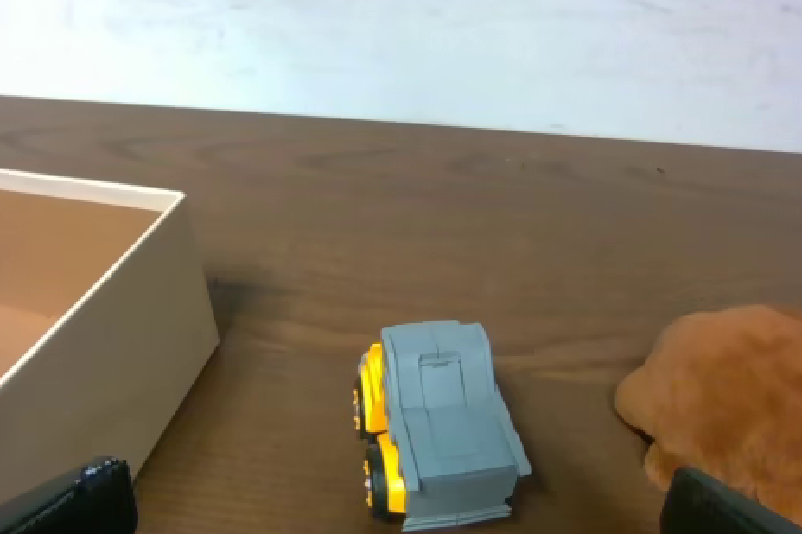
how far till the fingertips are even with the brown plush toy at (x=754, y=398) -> 118 mm
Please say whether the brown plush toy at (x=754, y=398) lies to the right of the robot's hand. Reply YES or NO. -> YES
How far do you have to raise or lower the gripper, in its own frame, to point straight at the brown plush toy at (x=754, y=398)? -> 58 mm down
